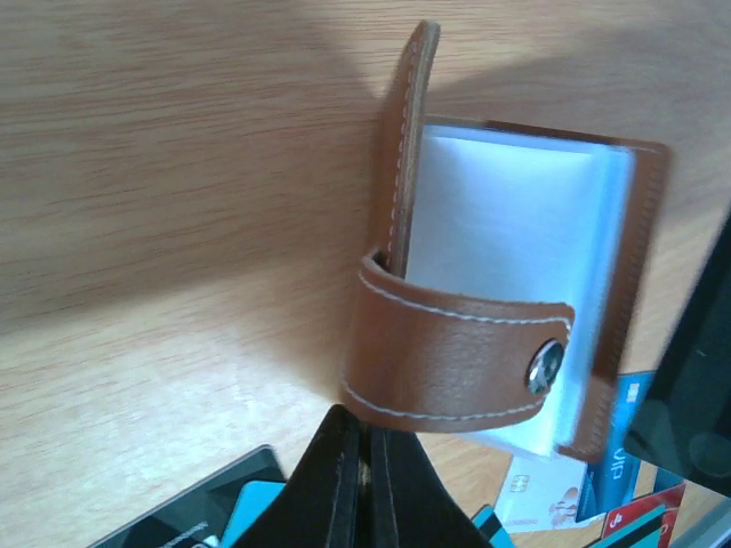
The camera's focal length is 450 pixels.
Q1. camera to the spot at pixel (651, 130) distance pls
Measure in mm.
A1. 205 millimeters or so.

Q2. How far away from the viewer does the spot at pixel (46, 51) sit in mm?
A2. Estimated at 100 millimeters.

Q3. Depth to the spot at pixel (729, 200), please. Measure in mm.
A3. Roughly 250 millimeters from the viewpoint.

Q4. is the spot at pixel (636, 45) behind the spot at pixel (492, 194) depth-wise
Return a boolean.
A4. True

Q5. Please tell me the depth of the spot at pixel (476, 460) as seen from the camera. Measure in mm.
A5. I'd say 196 millimeters.

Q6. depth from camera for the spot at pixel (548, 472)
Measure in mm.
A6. Roughly 223 millimeters.

